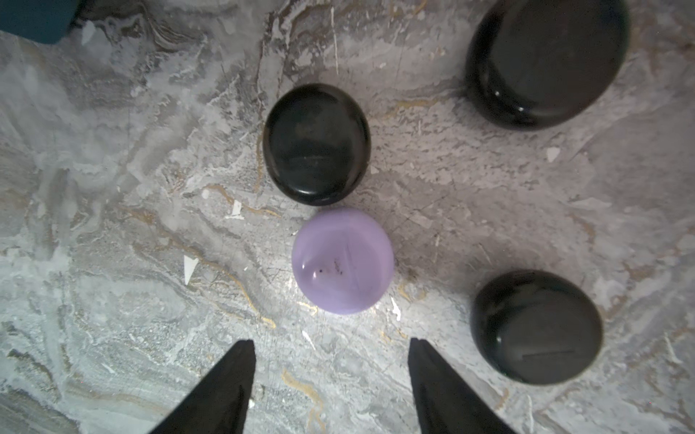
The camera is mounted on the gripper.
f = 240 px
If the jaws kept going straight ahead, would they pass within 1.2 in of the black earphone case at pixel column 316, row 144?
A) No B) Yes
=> A
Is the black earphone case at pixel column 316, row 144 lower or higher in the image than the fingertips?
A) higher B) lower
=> A
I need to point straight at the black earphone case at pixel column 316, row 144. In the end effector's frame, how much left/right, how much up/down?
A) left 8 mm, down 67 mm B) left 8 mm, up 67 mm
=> B
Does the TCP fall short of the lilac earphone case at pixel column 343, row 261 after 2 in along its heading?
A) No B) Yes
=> A
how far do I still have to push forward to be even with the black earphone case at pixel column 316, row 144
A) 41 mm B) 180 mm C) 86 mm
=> A
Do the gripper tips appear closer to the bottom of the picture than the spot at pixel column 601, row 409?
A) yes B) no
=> B
